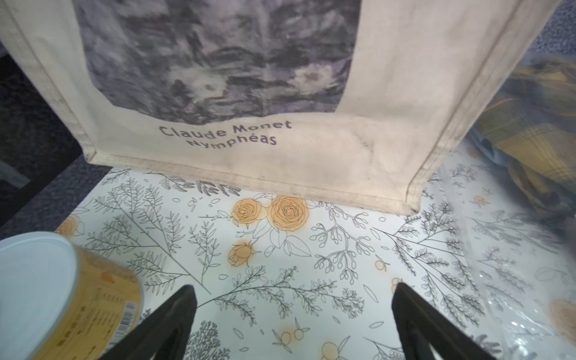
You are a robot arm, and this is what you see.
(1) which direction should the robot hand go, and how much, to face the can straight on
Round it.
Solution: 4 in left, 0 in down
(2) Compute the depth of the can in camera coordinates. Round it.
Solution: 4 in
